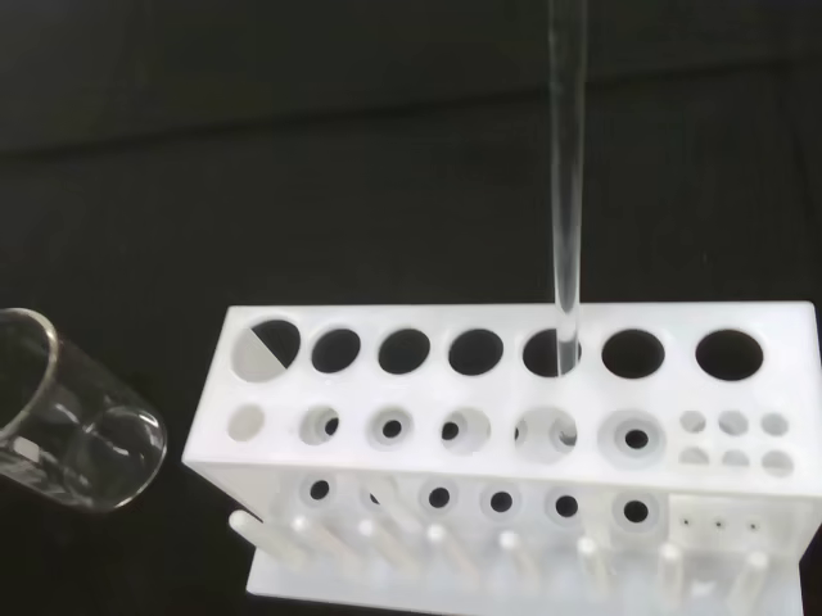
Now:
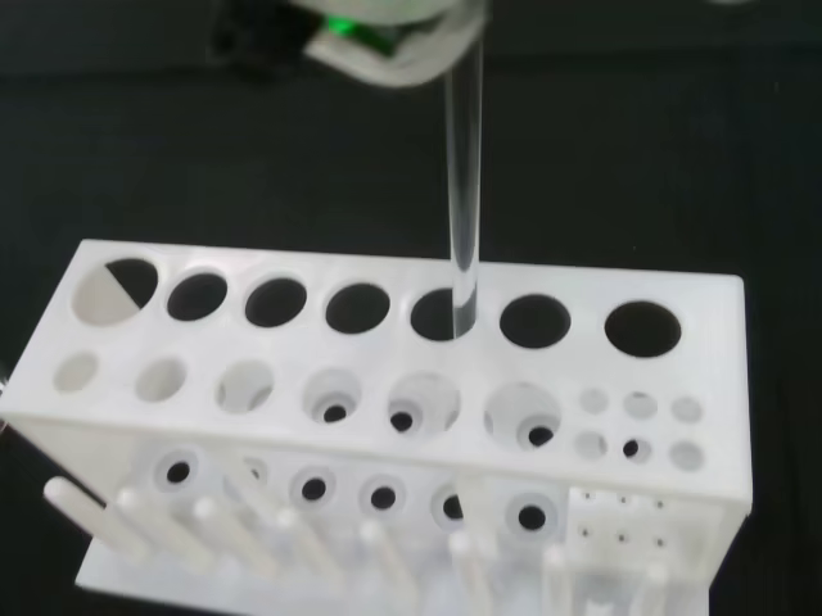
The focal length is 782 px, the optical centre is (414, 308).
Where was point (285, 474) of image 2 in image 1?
[414, 487]
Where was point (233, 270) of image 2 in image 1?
[362, 325]
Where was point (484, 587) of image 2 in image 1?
[606, 578]
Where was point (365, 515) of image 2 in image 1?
[489, 518]
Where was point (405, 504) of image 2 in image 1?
[521, 507]
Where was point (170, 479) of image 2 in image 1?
[313, 495]
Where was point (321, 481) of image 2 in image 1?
[444, 491]
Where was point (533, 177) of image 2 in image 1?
[601, 194]
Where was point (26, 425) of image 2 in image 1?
[210, 470]
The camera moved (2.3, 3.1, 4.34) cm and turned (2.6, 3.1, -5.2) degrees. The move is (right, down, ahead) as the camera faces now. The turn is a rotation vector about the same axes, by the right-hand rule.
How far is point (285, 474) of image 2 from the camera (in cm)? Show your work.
Match in image 1: (414, 487)
Lens distortion: small
With the camera's turn undone = (414, 487) rotated by (-2.6, -3.1, 5.2) degrees = (353, 522)
Shift in x = 353 - 285 = 68 px
Pixels from centre = 353 - 414 = -61 px
Depth = (focal length × move right - pixels from centre × move ahead) / shift = (782 × 2.3 - (-61) × 4.34) / 68 = (1798.6 - (-264.74)) / 68 = 2063.34 / 68 = 30.3 cm
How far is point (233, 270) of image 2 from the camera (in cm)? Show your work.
Match in image 1: (362, 325)
Lens distortion: small
With the camera's turn undone = (362, 325) rotated by (-2.6, -3.1, 5.2) degrees = (316, 354)
Shift in y = 354 - 270 = 84 px
Pixels from centre = 354 - 308 = 46 px
Depth = (focal length × move down - pixels from centre × move ahead) / shift = (782 × 3.1 - 46 × 4.34) / 84 = (2424.2 - 199.64) / 84 = 2224.56 / 84 = 26.5 cm
